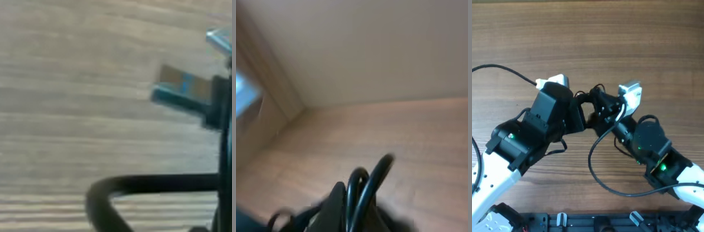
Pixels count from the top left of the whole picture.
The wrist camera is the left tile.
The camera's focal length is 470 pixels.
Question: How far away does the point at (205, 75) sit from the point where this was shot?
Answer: about 31.5 centimeters

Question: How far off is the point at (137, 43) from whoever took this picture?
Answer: about 30.3 centimeters

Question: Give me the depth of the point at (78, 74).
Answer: about 29.4 centimeters

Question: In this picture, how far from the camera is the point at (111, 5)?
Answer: about 29.9 centimeters

